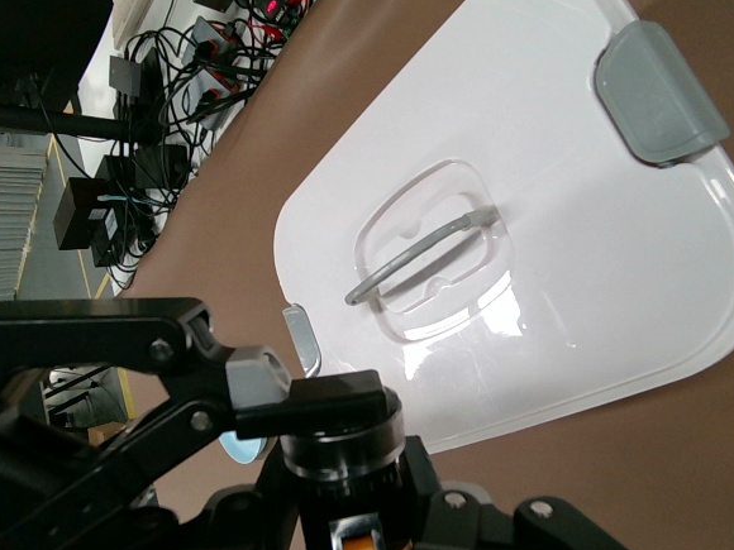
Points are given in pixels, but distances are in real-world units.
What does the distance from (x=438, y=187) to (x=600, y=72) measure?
112 millimetres

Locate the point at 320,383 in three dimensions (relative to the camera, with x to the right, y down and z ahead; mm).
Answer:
(-12, 29, 132)

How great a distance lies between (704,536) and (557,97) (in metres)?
0.334

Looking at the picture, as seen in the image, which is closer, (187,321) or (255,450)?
(187,321)

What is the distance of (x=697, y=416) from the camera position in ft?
1.122

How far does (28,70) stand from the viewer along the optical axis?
873 millimetres

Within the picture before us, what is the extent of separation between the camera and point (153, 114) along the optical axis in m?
0.972

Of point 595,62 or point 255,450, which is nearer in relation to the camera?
point 595,62

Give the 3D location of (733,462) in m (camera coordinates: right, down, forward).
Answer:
(0.256, 0.131, 0.328)

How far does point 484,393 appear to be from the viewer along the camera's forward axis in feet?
0.963

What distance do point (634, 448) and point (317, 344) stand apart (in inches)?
10.51

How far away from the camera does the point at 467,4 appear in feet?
0.921

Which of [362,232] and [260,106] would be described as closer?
[362,232]

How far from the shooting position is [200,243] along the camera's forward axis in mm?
891

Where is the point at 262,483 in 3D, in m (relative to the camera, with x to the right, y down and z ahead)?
(-0.027, 0.055, 0.129)

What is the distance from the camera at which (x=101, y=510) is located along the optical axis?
0.362ft

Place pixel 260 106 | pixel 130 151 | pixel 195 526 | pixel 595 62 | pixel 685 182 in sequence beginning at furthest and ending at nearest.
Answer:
pixel 130 151, pixel 260 106, pixel 595 62, pixel 685 182, pixel 195 526

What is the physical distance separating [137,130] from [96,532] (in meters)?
1.046

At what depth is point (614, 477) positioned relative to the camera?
0.388 meters

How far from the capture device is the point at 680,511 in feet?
1.163

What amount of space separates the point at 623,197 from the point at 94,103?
1.390 m

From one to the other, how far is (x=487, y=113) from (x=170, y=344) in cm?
22.6

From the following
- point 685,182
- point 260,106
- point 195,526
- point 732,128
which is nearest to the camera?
point 195,526
